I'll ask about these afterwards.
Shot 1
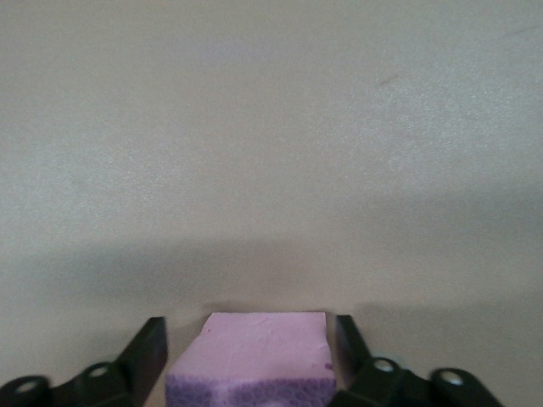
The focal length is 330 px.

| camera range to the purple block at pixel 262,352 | 13.5 centimetres |
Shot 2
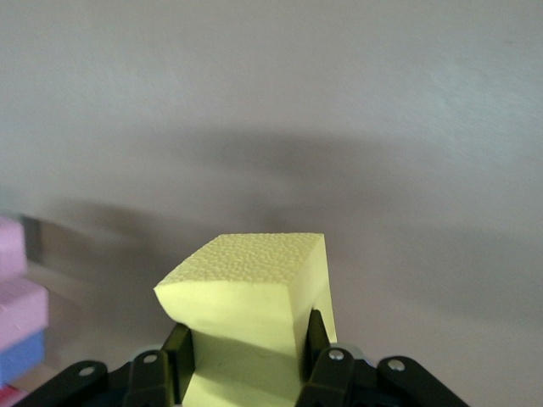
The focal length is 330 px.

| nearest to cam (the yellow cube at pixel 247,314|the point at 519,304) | the yellow cube at pixel 247,314 |
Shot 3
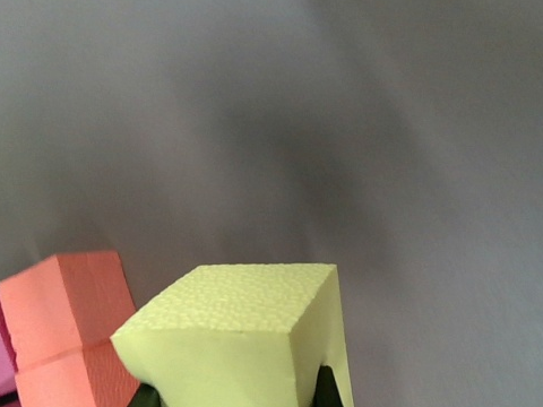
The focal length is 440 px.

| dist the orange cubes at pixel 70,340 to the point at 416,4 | 29.2 centimetres |
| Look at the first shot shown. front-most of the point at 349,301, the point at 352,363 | the point at 352,363 |
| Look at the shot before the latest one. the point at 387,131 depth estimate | 27.4 centimetres |
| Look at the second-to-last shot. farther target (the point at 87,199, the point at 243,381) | the point at 87,199 |
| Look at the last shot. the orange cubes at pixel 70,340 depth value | 26.5 centimetres |
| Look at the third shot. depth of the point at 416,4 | 26.5 centimetres |
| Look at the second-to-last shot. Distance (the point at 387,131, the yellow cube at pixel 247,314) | 21.3 centimetres |
